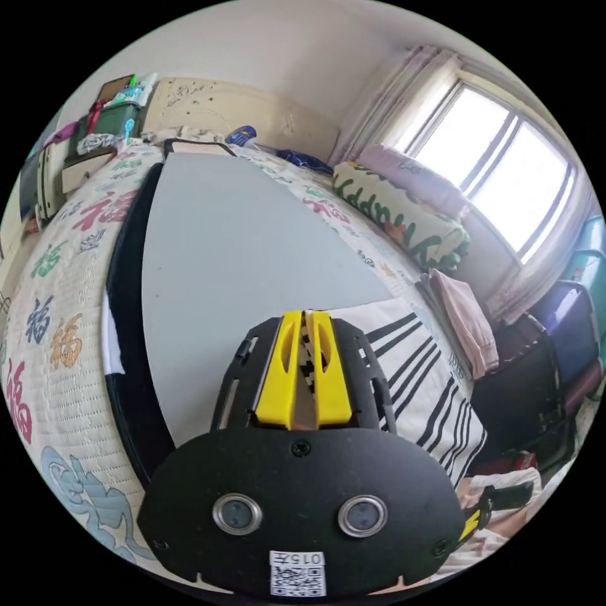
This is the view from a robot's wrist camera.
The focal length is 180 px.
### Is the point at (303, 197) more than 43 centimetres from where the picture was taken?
yes

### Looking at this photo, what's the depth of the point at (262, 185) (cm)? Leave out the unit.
52.9

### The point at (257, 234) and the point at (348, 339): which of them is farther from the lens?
point at (257, 234)

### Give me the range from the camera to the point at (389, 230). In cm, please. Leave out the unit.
88.6

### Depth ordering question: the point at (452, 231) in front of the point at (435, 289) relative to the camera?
no

